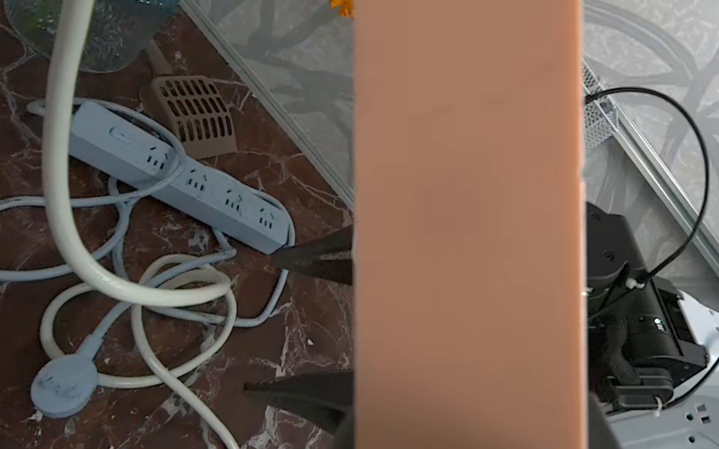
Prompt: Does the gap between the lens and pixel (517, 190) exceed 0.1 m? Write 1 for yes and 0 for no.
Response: 0

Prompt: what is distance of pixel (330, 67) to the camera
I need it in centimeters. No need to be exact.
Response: Approx. 80 cm.

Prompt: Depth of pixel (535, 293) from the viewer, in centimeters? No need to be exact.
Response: Approx. 6 cm.

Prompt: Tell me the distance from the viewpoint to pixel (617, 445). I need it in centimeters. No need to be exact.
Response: Approx. 7 cm.

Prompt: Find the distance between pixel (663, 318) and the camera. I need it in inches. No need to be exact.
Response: Approx. 13 in.

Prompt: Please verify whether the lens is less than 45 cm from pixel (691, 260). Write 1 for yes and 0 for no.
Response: 0

